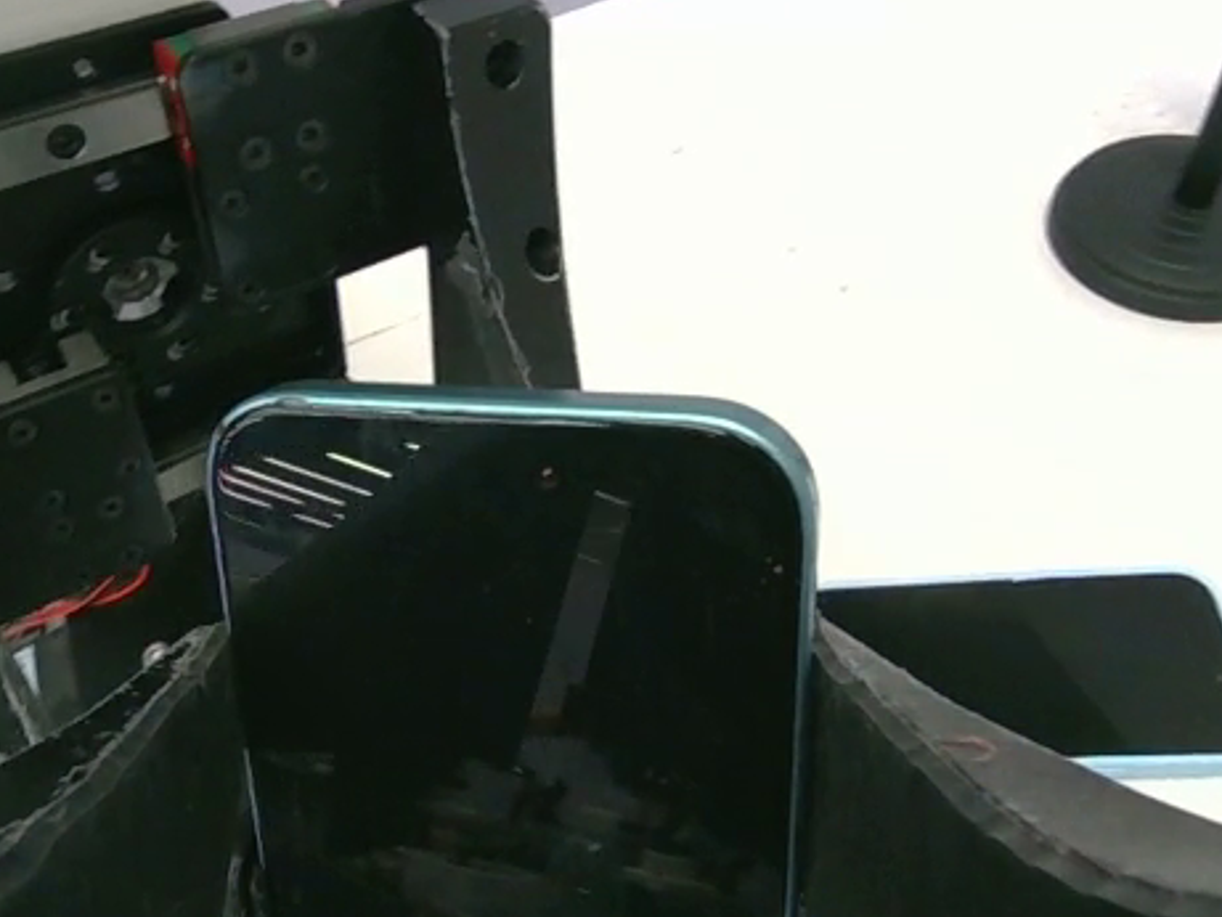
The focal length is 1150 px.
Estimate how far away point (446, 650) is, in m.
0.128
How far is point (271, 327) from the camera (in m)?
0.230
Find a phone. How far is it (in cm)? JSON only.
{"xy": [520, 557], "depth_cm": 12.4}
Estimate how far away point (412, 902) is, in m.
0.136
